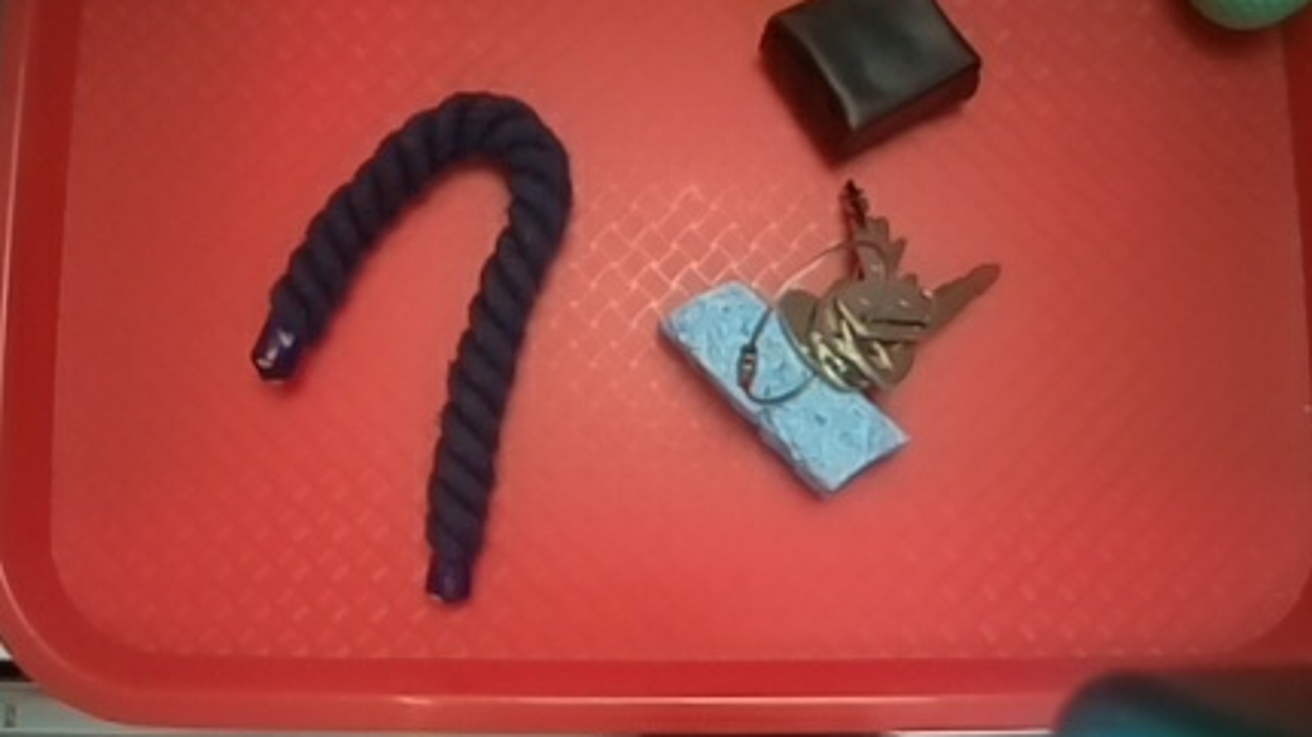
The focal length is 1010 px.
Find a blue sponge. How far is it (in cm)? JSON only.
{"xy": [829, 430], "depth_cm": 27.2}
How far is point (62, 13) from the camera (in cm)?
29.3
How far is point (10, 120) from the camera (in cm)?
28.4
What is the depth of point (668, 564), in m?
0.289
